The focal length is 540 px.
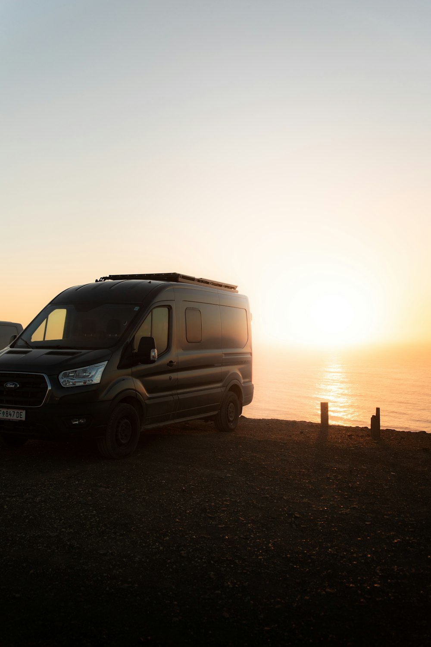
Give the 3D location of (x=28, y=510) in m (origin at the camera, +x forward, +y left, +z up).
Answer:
(5.56, 1.93, -1.93)

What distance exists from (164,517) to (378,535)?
6.84 feet

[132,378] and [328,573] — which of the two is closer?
[328,573]

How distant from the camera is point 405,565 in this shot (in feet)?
14.4

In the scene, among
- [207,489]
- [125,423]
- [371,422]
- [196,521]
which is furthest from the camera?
[371,422]

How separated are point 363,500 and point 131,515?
2674 mm

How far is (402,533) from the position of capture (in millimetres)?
5148

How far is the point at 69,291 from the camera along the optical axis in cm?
923

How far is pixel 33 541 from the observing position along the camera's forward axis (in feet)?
15.6

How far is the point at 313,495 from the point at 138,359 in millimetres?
3220

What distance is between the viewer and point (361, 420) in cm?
6306

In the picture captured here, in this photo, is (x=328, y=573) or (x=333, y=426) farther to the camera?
(x=333, y=426)

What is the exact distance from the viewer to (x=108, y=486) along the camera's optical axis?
6434 millimetres

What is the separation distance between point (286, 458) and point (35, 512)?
13.9 feet

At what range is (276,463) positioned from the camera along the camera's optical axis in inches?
316

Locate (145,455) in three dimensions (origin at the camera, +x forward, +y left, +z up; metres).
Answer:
(8.22, 1.08, -2.02)

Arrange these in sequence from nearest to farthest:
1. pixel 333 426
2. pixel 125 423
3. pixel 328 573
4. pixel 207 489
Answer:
1. pixel 328 573
2. pixel 207 489
3. pixel 125 423
4. pixel 333 426

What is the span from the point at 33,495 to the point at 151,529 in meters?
1.72

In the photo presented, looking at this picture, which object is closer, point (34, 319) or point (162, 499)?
point (162, 499)

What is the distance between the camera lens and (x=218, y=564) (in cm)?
430

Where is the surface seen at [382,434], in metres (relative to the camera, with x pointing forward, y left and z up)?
(11.93, -3.71, -2.45)

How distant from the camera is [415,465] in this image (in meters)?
8.32

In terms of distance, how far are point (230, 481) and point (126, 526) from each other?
203 cm
